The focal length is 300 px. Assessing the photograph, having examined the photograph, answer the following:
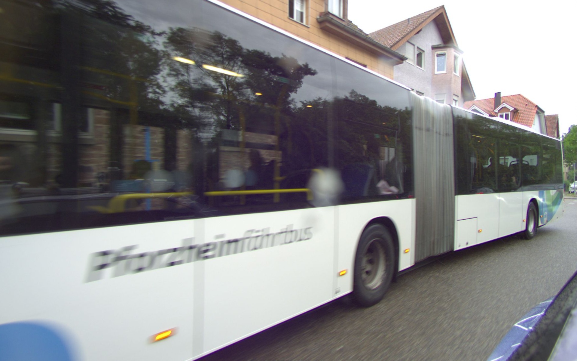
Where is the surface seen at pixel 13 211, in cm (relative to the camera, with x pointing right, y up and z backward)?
(-126, -15, -139)

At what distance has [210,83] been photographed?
2.10 meters

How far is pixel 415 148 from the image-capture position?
4232 millimetres

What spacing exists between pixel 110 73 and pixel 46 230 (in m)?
2.09

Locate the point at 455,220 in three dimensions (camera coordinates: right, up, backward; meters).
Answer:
(2.89, -0.70, -5.06)

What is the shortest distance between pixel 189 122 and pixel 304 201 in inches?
84.6

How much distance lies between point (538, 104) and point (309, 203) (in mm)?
46151

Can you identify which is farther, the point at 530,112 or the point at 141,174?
the point at 530,112

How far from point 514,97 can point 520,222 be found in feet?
142

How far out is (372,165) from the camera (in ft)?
11.8

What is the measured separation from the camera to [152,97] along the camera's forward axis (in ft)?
12.5

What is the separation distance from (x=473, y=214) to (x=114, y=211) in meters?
5.69

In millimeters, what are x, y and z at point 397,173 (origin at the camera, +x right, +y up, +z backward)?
(1585, 45, -4203)

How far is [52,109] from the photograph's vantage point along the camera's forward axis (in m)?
3.43

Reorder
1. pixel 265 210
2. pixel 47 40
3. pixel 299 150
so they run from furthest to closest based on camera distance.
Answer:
pixel 299 150, pixel 265 210, pixel 47 40

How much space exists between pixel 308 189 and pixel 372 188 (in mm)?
1246

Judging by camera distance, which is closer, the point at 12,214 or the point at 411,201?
the point at 12,214

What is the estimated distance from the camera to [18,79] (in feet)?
8.92

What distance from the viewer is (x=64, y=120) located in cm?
157

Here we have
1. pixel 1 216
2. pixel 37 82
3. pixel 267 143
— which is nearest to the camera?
pixel 1 216

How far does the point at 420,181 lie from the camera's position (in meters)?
4.39

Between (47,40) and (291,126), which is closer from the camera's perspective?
(47,40)

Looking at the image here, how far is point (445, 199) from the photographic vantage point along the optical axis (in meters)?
4.88
